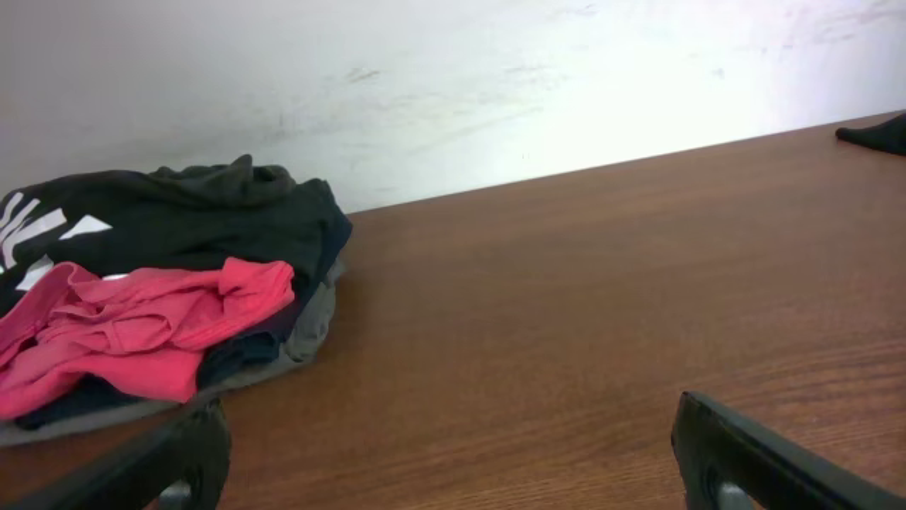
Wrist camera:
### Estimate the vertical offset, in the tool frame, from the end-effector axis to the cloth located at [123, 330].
The gripper should go 4.0 inches down.

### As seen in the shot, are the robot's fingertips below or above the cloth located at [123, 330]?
The robot's fingertips appear below the cloth located at [123, 330] in the shot.

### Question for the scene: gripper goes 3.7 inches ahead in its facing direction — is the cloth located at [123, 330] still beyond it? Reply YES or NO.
YES

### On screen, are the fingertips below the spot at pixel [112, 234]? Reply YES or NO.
YES.

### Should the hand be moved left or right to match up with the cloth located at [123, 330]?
Left, no doubt.

